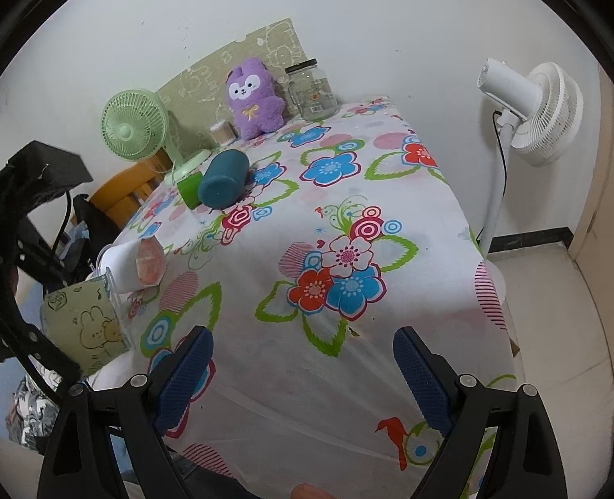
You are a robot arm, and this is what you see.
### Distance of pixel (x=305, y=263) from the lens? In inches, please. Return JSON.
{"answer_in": 7.9}

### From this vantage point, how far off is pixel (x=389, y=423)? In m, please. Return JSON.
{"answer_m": 0.098}

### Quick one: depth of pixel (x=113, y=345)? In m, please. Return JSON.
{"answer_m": 0.129}

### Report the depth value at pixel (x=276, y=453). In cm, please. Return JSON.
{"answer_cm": 10.3}

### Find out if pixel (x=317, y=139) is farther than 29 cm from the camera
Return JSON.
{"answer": true}

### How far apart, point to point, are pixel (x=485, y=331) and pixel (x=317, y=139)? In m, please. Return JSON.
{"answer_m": 0.394}

